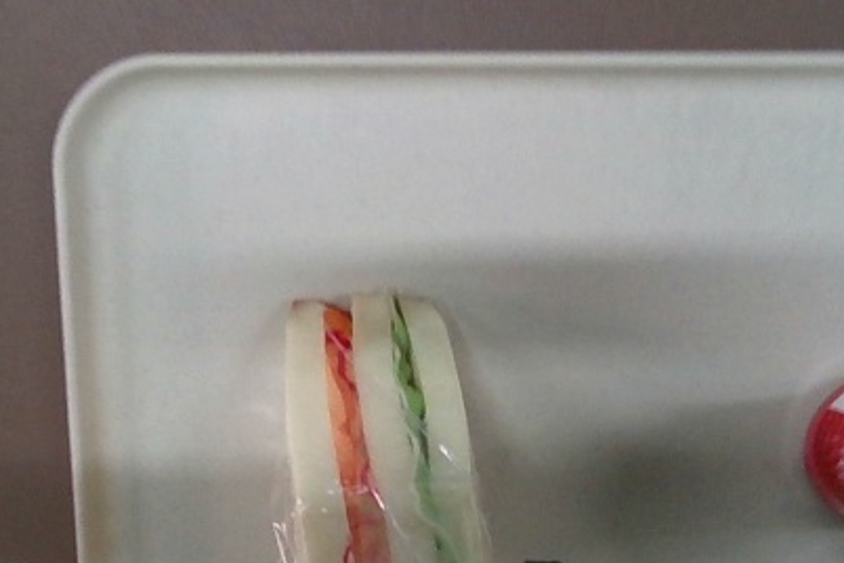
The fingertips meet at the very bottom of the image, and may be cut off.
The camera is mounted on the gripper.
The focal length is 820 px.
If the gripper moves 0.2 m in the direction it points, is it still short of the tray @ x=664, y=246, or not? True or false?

false

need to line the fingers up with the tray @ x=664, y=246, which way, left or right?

It's right for the tray @ x=664, y=246.

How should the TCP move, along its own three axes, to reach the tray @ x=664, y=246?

Move 0.103 m to the right, 0.049 m up and 0.079 m forward.

